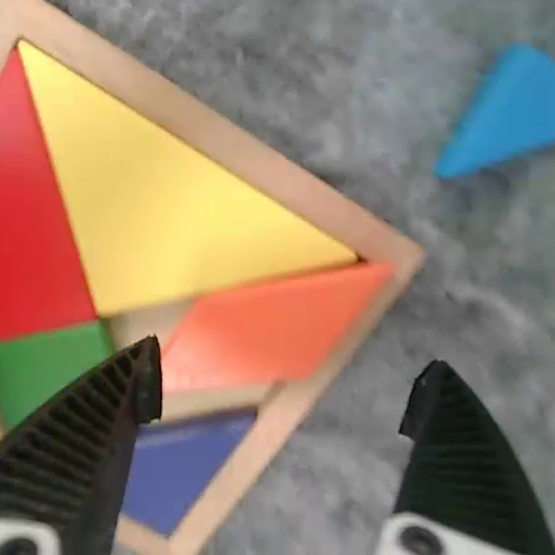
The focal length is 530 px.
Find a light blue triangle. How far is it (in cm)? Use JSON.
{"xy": [510, 108], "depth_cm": 13.1}
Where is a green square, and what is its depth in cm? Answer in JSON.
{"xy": [41, 361], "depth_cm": 15.7}
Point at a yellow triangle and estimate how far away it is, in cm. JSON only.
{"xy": [171, 202], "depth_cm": 14.2}
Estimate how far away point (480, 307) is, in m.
0.151
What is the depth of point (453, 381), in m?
0.111
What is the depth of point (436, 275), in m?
0.149
